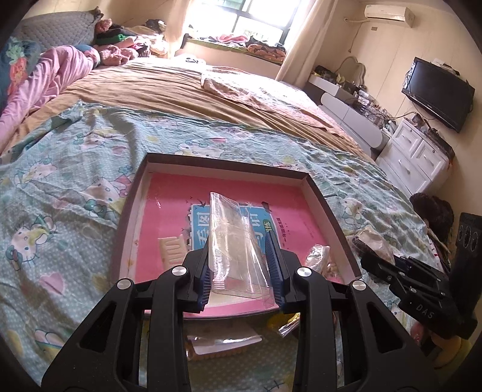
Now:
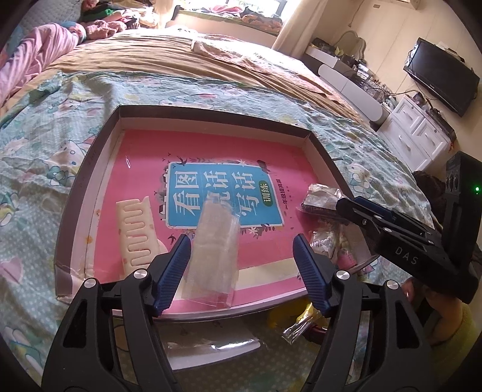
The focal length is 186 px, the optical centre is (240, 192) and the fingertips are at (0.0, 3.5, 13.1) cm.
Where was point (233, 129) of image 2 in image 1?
[242, 175]
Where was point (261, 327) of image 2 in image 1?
[262, 329]
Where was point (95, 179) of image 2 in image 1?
[133, 215]
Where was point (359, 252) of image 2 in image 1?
[345, 274]
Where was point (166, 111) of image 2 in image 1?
[187, 160]
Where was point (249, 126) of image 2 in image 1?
[255, 172]
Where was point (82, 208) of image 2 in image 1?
[125, 239]
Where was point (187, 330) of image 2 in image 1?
[209, 328]
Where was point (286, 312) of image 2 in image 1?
[282, 318]
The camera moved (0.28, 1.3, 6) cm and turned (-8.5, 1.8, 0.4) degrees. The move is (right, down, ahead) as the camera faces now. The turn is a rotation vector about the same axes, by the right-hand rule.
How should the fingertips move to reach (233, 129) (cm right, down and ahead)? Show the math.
In image 1: (242, 175)
Lens distortion: too large to triangulate
Depth by eye ~ 25.9 cm
Right of the camera ~ -1.0 cm
Down from the camera ~ -9.2 cm
Offset = (right, down, depth) - fingertips = (-1.0, -9.2, 25.9) - (0.0, 3.5, 13.1) = (-1.0, -12.7, 12.8) cm
Between the fingers? no
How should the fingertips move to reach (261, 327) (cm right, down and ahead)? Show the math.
In image 1: (262, 329)
Lens distortion: too large to triangulate
Depth by eye ~ 12.4 cm
Right of the camera ~ 1.7 cm
Down from the camera ~ 11.3 cm
Offset = (right, down, depth) - fingertips = (1.7, 11.3, 12.4) - (0.0, 3.5, 13.1) = (1.7, 7.8, -0.7) cm
Between the fingers? no
